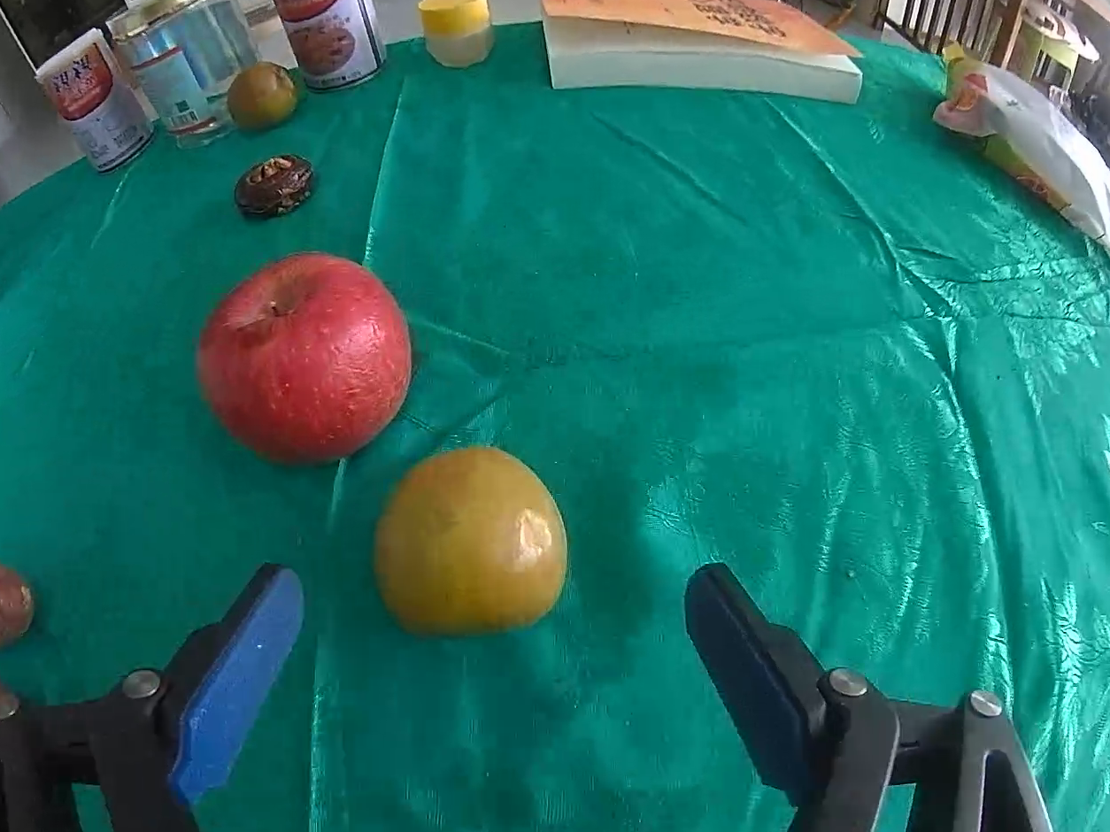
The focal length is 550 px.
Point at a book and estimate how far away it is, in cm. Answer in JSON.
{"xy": [695, 43], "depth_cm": 24.8}
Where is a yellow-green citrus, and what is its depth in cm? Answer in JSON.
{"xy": [471, 542], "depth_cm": 12.2}
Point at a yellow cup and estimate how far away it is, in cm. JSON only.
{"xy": [454, 26], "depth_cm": 28.4}
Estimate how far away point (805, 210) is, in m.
0.209
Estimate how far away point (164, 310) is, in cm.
23.8
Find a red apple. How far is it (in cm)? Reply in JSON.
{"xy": [304, 359], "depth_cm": 14.2}
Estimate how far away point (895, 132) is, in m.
0.234
